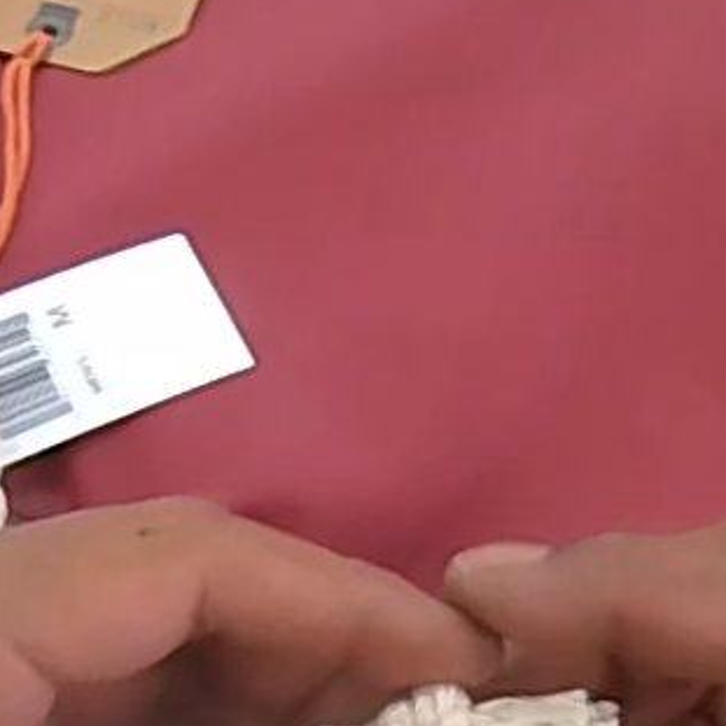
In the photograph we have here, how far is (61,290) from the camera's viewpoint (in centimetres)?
25.0

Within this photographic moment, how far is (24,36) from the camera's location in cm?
29.2

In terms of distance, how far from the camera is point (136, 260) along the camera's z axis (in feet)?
0.844

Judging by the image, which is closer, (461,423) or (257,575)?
(257,575)

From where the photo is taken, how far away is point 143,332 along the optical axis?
25.0cm

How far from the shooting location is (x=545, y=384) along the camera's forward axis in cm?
24.4

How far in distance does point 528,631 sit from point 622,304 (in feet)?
0.289

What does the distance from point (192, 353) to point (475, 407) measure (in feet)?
0.175

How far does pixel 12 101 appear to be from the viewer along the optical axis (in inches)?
10.98

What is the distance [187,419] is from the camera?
24.4 cm

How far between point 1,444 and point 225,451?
1.58 inches

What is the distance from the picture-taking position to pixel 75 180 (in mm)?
269

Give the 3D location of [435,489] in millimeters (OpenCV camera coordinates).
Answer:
(13, 22, 240)

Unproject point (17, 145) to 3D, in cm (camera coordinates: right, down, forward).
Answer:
(-7.2, -4.6, 27.2)

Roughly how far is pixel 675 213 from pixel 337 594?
0.118 meters

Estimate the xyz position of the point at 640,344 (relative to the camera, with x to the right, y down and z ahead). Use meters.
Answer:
(0.049, -0.004, 0.245)

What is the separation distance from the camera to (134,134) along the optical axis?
0.277m

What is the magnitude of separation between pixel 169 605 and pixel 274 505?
77 mm

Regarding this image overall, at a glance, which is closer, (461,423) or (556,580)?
(556,580)
